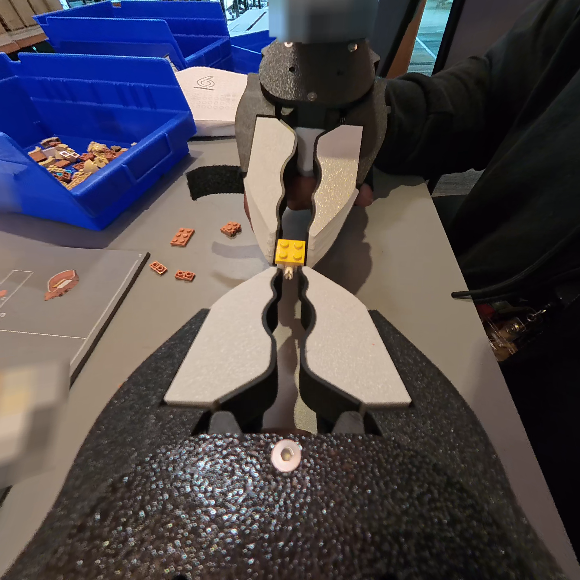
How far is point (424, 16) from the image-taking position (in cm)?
333.9

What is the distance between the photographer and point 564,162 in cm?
16.9

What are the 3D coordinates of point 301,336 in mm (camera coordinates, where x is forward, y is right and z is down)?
(188, 9, 35)

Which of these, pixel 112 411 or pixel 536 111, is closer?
pixel 112 411

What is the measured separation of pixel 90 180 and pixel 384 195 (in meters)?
0.307

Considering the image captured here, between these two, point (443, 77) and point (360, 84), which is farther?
point (443, 77)

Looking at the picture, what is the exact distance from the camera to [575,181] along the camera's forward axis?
0.160 metres

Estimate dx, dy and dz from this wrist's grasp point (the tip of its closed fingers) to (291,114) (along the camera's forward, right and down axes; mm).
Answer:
(12, 2, -101)

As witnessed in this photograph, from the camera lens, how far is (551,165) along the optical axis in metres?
0.177

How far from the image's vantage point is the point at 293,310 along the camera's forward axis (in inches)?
7.90

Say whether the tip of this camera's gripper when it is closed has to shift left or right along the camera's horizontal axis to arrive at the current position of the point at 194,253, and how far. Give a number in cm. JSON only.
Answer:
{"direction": "left", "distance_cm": 9.4}

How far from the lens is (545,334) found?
16.2 cm

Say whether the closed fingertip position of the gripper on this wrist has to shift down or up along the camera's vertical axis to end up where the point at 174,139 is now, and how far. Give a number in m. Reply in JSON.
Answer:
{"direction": "up", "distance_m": 0.181}

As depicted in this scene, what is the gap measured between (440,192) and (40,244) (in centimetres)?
179.8

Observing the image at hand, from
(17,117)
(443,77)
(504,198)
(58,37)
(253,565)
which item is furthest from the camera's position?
(58,37)

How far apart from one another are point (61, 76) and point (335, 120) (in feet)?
1.439

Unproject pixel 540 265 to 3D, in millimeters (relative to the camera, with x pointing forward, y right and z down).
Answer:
(167, 171, -16)

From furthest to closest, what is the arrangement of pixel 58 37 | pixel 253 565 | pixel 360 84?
pixel 58 37
pixel 360 84
pixel 253 565

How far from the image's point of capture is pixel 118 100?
341 millimetres

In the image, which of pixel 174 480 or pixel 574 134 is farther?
pixel 574 134

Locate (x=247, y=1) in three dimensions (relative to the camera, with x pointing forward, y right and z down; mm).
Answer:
(4393, -766, -5217)

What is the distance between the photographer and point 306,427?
5.97 inches

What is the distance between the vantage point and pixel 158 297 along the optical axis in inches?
8.39

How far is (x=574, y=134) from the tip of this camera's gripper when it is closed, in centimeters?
21.5

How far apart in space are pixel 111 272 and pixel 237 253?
118 mm

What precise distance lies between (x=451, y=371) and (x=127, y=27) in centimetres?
68.1

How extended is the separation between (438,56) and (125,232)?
88.4cm
